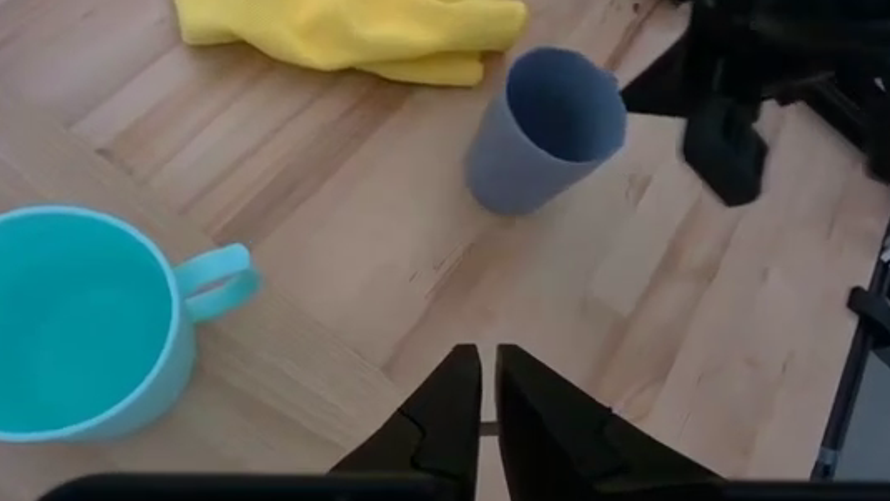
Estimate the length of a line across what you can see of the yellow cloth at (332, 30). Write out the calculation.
Real size ≈ 24.6 cm
Endpoints: (182, 30), (519, 30)
Size in the image = 519 - 182 = 337 px
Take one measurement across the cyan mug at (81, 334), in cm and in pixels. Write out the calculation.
Real size ≈ 8.6 cm
Endpoints: (81, 208), (81, 438)
Size in the image = 438 - 208 = 230 px
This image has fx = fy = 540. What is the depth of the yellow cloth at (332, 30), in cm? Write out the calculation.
Distance = focal length × real size / size in the image = 540 × 24.6 / 337 = 39.4 cm
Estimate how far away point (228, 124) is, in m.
0.376
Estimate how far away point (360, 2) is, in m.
0.386
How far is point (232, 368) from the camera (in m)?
0.293
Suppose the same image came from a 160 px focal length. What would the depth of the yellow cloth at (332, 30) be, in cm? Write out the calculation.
Distance = focal length × real size / size in the image = 160 × 24.6 / 337 = 11.7 cm
